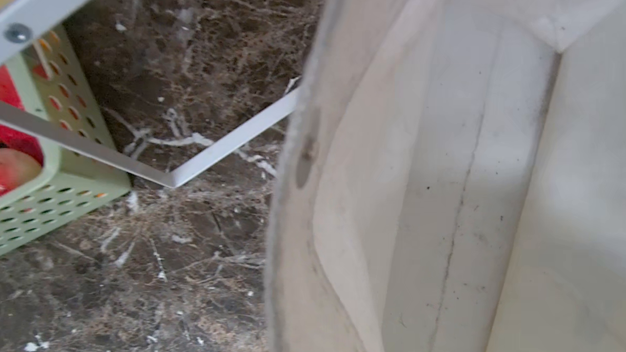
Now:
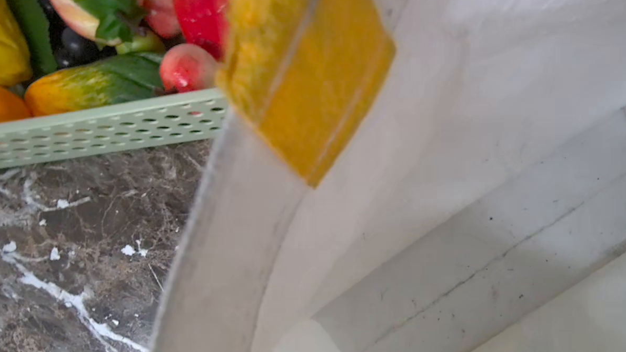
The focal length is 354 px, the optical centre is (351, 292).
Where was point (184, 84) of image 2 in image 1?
[1, 188]
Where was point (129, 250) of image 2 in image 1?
[31, 347]
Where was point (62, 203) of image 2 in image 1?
out of view
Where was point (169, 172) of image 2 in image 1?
[46, 263]
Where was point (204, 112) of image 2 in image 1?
[35, 206]
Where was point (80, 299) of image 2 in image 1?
out of view
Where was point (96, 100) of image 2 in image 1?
out of view
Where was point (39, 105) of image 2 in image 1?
out of view
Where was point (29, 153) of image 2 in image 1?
out of view
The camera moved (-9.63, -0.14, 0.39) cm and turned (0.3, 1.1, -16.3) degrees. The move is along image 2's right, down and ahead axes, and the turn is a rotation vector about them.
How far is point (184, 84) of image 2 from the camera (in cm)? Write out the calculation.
Match in image 1: (1, 188)
Lens distortion: small, but non-square pixels can throw off triangulation
Depth: about 21.1 cm
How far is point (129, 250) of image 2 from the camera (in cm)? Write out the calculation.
Match in image 1: (31, 347)
Lens distortion: small
With the camera's turn undone = (31, 347) rotated by (-0.3, -1.1, 16.3) degrees = (16, 255)
Disparity in x = 16 - 129 = -113 px
Pixels from centre = 16 - 351 = -335 px
Depth = (focal length * move right - pixels from centre * move ahead) / disparity = (354 * (-9.63) - (-335) * 0.39) / (-113) = (-3409.02 - (-130.65)) / (-113) = -3278.37 / (-113) = 29.0 cm
